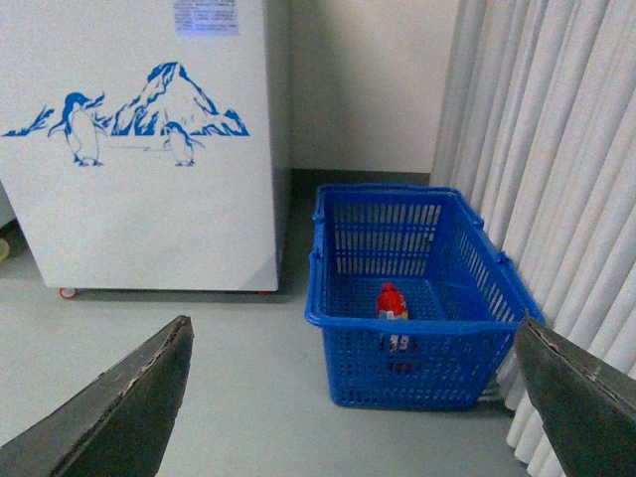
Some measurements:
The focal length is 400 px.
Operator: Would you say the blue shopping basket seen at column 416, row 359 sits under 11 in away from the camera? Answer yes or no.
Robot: No
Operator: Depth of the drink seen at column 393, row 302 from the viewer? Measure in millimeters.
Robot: The camera is 864 mm from the drink seen at column 393, row 302.
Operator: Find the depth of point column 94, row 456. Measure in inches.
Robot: Its depth is about 2.6 in.
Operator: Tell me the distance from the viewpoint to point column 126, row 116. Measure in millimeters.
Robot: I'd say 681 mm.
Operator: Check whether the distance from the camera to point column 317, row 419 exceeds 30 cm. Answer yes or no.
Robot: Yes
